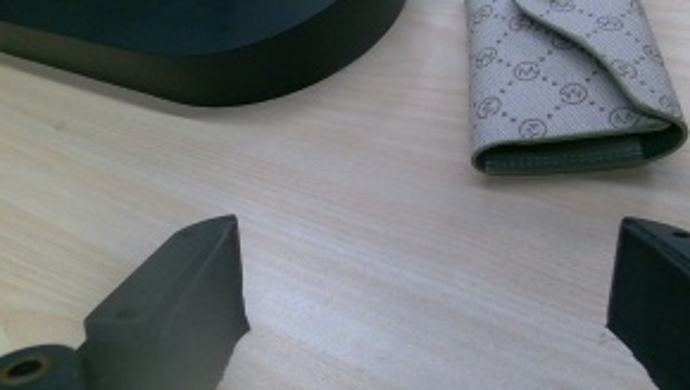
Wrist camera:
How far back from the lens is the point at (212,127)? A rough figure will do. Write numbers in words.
Two hundred twenty-nine millimetres.
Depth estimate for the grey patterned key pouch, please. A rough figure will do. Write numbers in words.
One hundred seventy millimetres.
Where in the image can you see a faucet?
Can't see any faucet.
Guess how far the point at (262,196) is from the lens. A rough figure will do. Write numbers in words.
One hundred ninety-nine millimetres.
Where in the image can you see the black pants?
No black pants visible.
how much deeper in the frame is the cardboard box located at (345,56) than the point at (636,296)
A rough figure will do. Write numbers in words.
Can't see any cardboard box.
